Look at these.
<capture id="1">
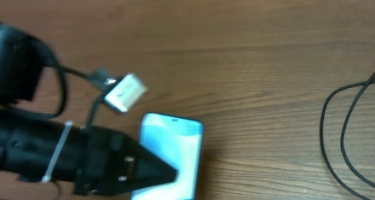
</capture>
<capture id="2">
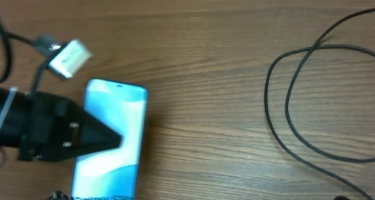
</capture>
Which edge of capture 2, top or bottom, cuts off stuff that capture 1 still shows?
Top
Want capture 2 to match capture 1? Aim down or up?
Up
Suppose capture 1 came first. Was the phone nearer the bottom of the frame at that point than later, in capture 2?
Yes
